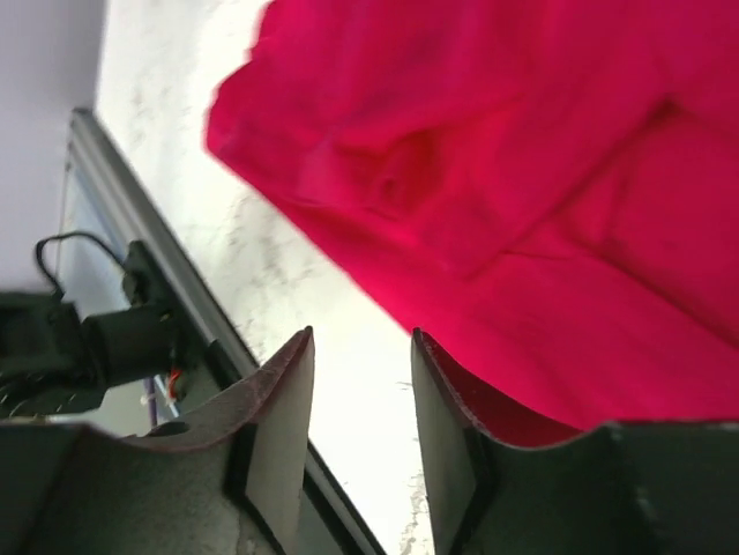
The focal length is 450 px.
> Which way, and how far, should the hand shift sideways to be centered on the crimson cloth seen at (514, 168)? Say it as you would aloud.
Two inches to the right
